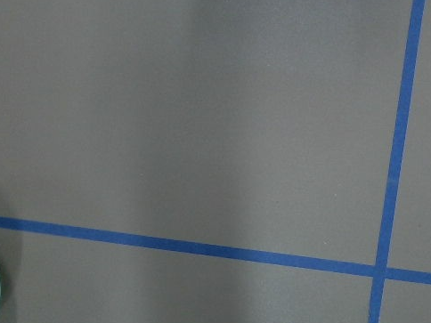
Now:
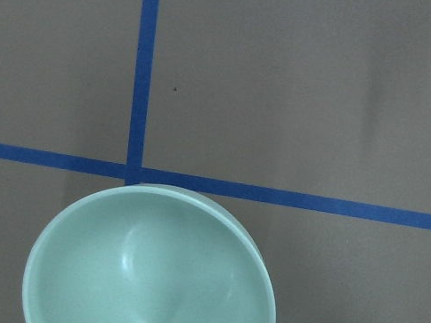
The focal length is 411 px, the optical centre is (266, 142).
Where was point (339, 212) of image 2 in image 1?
[69, 235]
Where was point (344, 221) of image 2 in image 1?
[73, 241]
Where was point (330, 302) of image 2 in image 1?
[68, 305]
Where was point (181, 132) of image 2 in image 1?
out of view
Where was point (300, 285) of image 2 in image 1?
[45, 292]
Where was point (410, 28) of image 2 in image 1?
[106, 104]
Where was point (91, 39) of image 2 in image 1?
out of view
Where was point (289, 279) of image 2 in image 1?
[37, 288]
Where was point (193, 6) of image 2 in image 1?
out of view
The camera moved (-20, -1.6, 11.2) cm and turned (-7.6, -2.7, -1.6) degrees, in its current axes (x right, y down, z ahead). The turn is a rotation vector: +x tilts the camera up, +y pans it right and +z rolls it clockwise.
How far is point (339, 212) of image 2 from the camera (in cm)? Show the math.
Match in image 1: (69, 235)
Lens distortion: small
With the camera's turn undone = (69, 235) rotated by (7.6, 2.7, 1.6) degrees = (94, 173)
Parallax in x = 94 − 339 = -245 px
Pixels from centre = 94 − 266 = -172 px
Depth = (focal length × move right − pixels from centre × move ahead) ÷ parallax = (411 × (-20) − (-172) × 11.2) ÷ (-245) = (-8220 − (-1926.4)) ÷ (-245) = -6293.6 ÷ (-245) = 25.7 cm
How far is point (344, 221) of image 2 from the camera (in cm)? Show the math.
Match in image 1: (73, 241)
Lens distortion: small
With the camera's turn undone = (73, 241) rotated by (7.6, 2.7, 1.6) degrees = (98, 178)
Parallax in x = 98 − 344 = -246 px
Pixels from centre = 98 − 266 = -168 px
Depth = (focal length × move right − pixels from centre × move ahead) ÷ parallax = (411 × (-20) − (-168) × 11.2) ÷ (-246) = (-8220 − (-1881.6)) ÷ (-246) = -6338.4 ÷ (-246) = 25.8 cm
